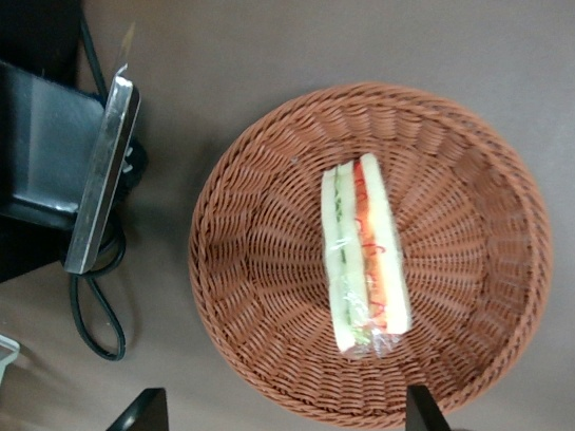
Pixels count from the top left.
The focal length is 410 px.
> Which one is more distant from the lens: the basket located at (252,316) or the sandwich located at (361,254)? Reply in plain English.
Of the two, the basket located at (252,316) and the sandwich located at (361,254), the farther is the basket.
